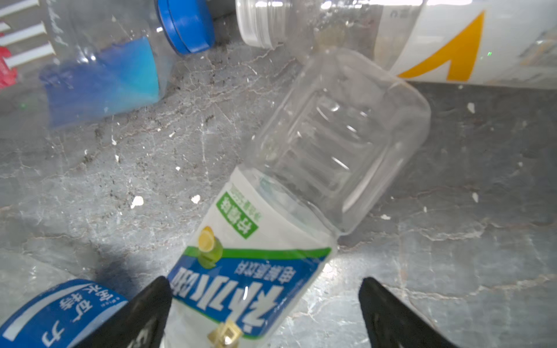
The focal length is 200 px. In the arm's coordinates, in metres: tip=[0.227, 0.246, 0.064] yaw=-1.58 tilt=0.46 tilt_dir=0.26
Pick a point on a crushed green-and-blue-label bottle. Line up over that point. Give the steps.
Crushed green-and-blue-label bottle: pixel (270, 240)
Spot straight below the gripper: (270, 285)
Error right in the picture ≈ 0.001 m
Error up in the picture ≈ 0.022 m
Picture right, in the arm's axes = (cos(yaw), sin(yaw)) = (cos(-1.58), sin(-1.58)) = (-0.009, -1.000)
Picture up, in the arm's axes = (-sin(yaw), cos(yaw)) = (1.000, -0.009)
Move = error right × picture right + error up × picture up = 0.001 × (-0.009, -1.000) + 0.022 × (1.000, -0.009) = (0.022, -0.001) m
New position = tip + move = (0.227, 0.246) + (0.022, -0.001) = (0.249, 0.245) m
Length of the move = √(0.022² + (-0.001)²) = 0.022 m
Lined up before moving (within 0.02 m)? 0.022 ≥ 0.02, so no
